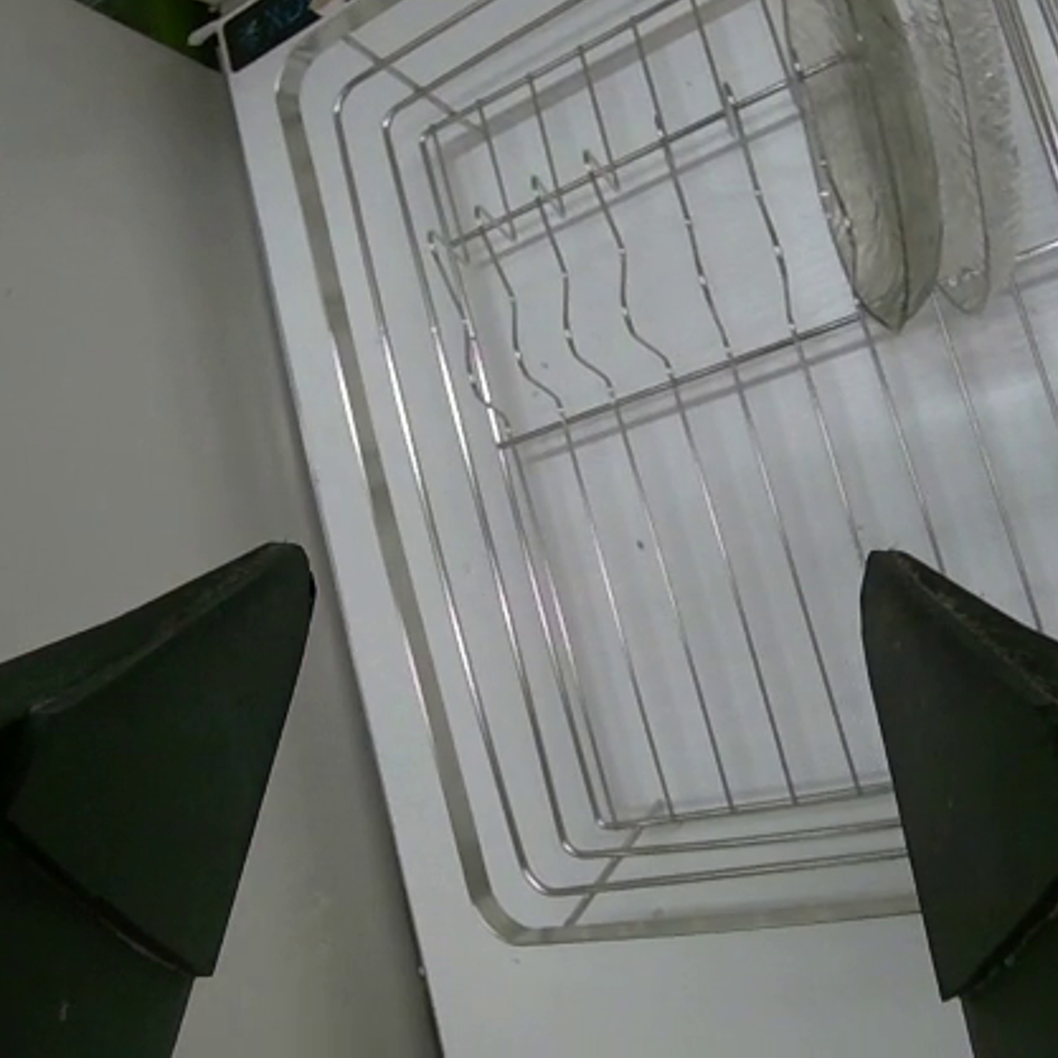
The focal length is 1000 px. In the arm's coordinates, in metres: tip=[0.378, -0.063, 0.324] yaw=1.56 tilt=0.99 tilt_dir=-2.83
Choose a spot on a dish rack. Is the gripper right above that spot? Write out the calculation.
Dish rack: pixel (643, 435)
Where the gripper would land: (918, 519)
Offset right in the image ≈ -0.130 m
Offset up in the image ≈ 0.039 m
Image right, in the arm's axes = (cos(yaw), sin(yaw)) = (cos(1.56), sin(1.56)) = (0.011, 1.000)
Image up, in the arm's axes = (-sin(yaw), cos(yaw)) = (-1.000, 0.011)
Move = offset right × image right + offset up × image up = -0.130 × (0.011, 1.000) + 0.039 × (-1.000, 0.011) = (-0.040, -0.130) m
New position = tip + move = (0.378, -0.063) + (-0.040, -0.130) = (0.338, -0.193) m
Distance to move = √((-0.040)² + (-0.130)²) = 0.136 m
Lined up (within 0.02 m)? 0.136 ≥ 0.02, so no
